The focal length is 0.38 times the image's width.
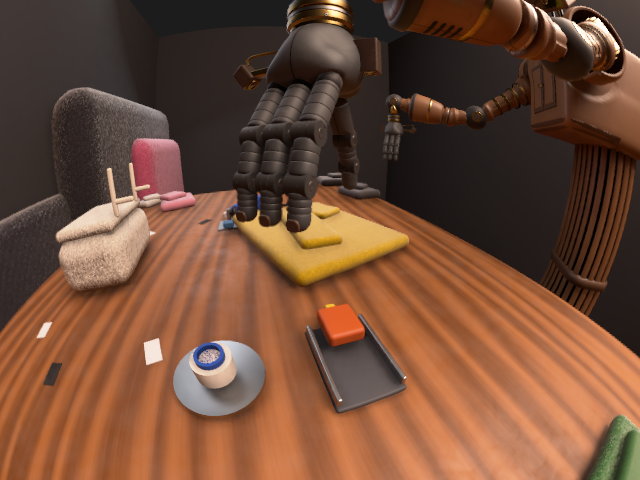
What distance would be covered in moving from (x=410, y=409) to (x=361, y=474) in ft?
0.311

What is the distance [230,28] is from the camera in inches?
69.60

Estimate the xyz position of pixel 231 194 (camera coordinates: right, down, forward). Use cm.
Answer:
(-48.5, -24.9, 125.7)

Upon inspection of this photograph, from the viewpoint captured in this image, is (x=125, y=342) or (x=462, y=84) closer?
(x=125, y=342)

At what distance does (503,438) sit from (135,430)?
0.412 m

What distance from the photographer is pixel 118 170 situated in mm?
941

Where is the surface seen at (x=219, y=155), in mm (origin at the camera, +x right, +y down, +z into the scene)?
(-1058, -890, 2307)

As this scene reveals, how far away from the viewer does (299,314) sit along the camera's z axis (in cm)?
38.1

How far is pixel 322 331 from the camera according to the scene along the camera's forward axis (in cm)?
33.4

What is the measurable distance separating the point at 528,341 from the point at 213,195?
142.4 cm

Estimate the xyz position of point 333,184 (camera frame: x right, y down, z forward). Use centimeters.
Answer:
(7.8, -32.3, 138.8)

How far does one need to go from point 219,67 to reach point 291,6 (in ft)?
8.544

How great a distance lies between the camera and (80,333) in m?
0.265

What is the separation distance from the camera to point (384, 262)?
0.543 m

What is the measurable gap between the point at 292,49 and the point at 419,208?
2.598 meters

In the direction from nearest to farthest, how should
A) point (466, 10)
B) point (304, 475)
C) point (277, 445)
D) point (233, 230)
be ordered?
point (466, 10)
point (304, 475)
point (277, 445)
point (233, 230)

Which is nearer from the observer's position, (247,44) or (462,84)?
(462,84)

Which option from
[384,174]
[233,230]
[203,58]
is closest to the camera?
[233,230]

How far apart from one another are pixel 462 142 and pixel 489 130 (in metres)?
0.314

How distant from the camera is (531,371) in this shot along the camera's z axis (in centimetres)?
21.8

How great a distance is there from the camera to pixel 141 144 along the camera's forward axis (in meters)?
1.118

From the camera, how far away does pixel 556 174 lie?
98.0cm

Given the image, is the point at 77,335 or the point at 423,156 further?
the point at 423,156
